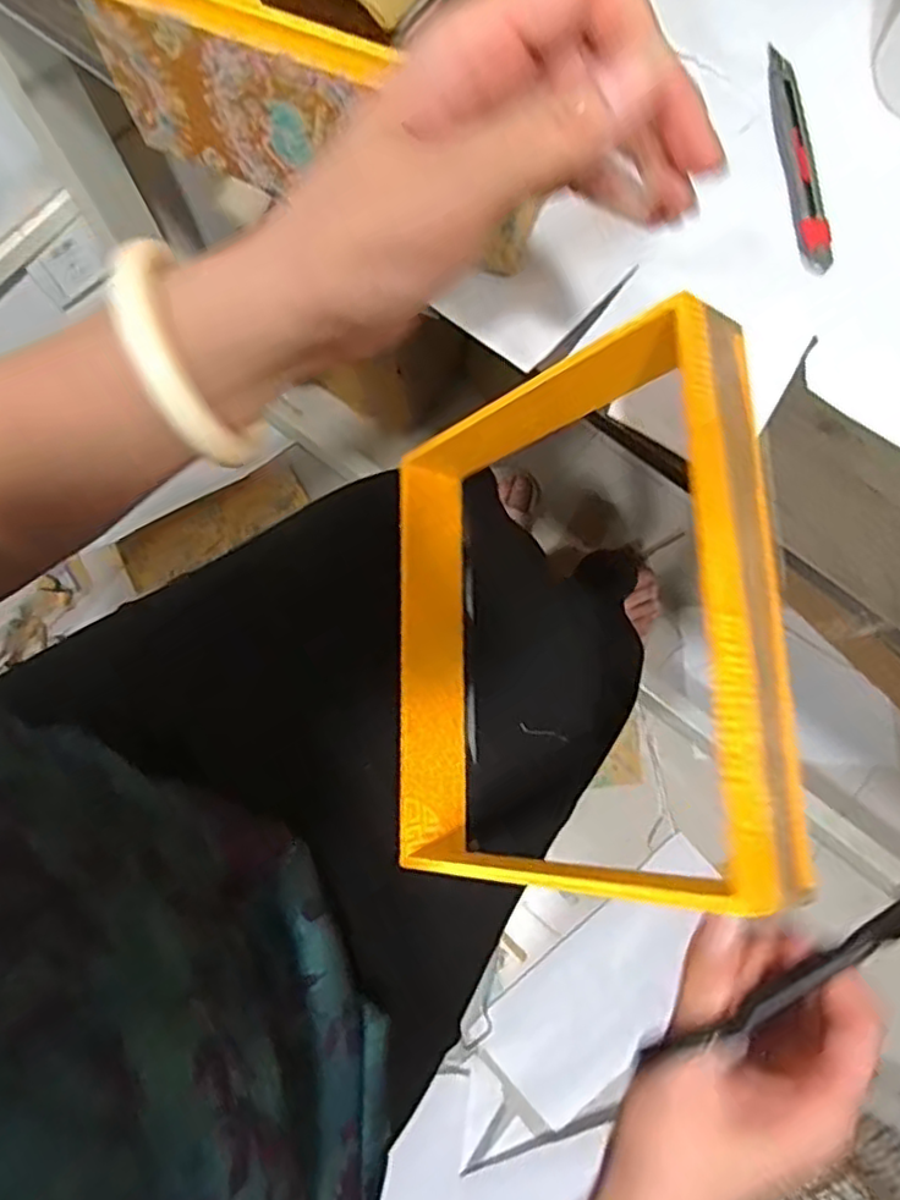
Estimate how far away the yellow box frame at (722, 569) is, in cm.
36.3
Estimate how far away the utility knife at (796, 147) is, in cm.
43.1
